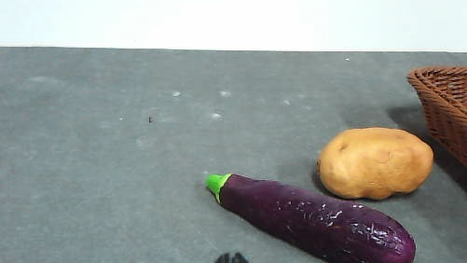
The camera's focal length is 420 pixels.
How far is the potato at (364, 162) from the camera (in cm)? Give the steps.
True span ~ 9.3 cm
Opposite edges: (317, 161), (431, 165)
Span in the image = sqrt((431 - 317)**2 + (165 - 161)**2) = 114 px
Depth = focal length * true span / span in the image = 420 * 9.3 / 114 = 34.3 cm
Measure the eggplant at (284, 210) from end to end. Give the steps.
True span ~ 17.2 cm
Opposite edges: (206, 180), (413, 259)
Span in the image = sqrt((413 - 206)**2 + (259 - 180)**2) = 222 px
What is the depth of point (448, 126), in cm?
41.0
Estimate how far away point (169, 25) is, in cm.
71.0
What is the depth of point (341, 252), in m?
0.284
